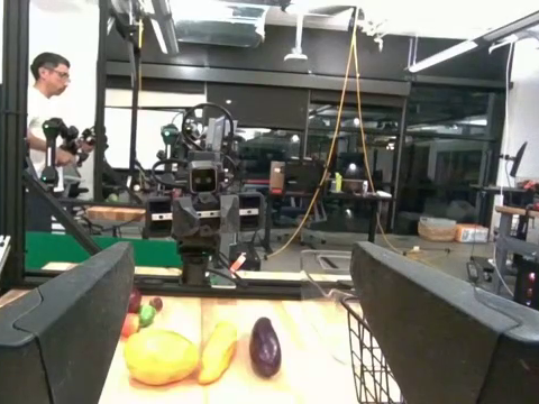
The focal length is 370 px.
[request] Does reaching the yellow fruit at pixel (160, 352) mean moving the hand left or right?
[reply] Left.
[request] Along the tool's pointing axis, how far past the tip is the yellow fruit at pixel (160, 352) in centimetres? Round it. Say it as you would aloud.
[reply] Twenty-five centimetres.
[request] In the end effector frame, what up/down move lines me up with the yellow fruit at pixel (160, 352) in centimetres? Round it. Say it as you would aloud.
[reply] Down: twenty-seven centimetres.
